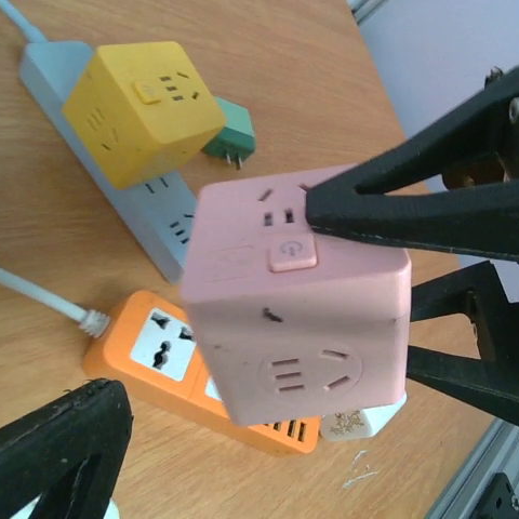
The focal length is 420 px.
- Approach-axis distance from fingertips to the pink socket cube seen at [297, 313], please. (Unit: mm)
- 18 mm
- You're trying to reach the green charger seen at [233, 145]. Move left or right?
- left
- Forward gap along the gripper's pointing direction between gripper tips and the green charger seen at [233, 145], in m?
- 0.289 m
